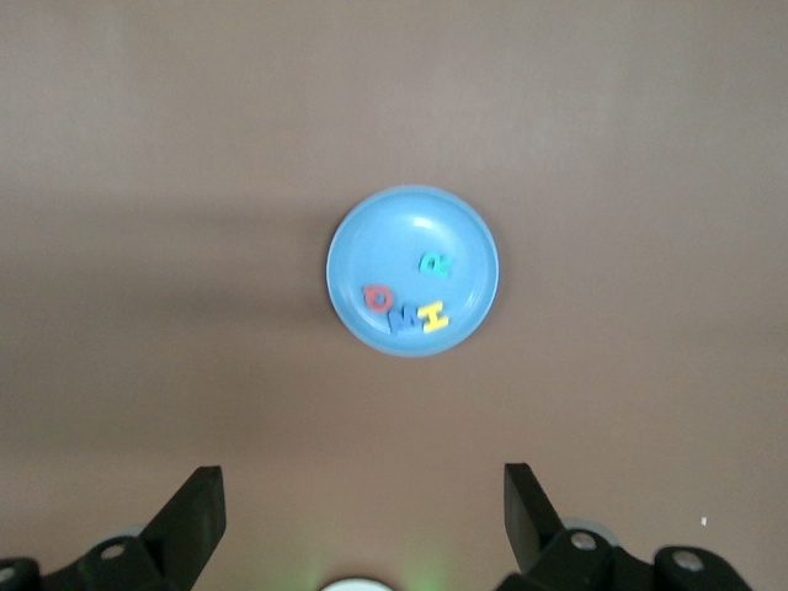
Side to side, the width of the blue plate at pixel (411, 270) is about 20 centimetres.
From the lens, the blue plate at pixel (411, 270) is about 57 centimetres away.
